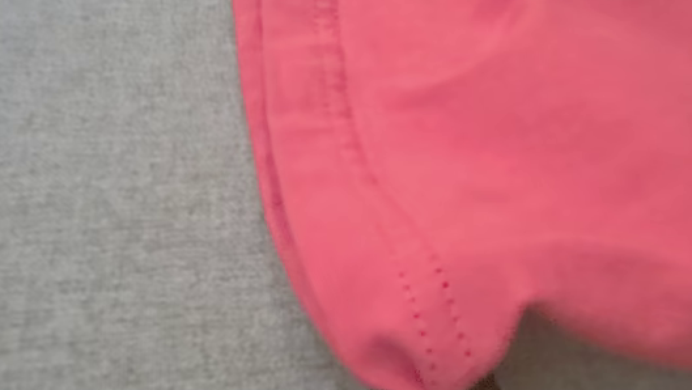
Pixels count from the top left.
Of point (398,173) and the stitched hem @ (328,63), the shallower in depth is point (398,173).
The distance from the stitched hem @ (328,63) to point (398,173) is 4 cm.
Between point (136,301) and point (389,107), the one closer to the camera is point (136,301).
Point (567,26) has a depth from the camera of 15 cm.
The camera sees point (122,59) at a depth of 15 cm.
